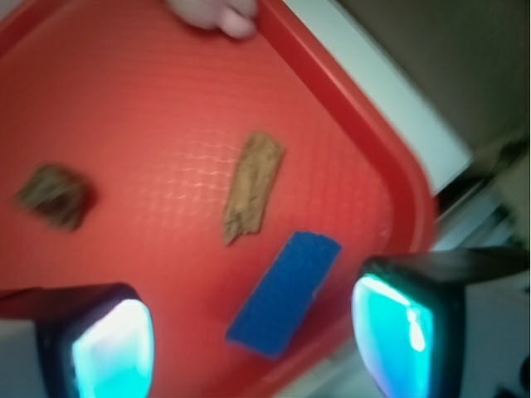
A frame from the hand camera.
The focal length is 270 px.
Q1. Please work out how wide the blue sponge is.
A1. around 1.1 inches

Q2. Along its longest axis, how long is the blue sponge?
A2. around 2.7 inches

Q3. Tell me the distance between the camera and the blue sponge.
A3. around 5.5 inches

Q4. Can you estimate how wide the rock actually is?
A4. around 1.3 inches

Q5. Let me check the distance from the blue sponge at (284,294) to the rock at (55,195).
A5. around 5.0 inches

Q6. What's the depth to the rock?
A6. around 5.3 inches

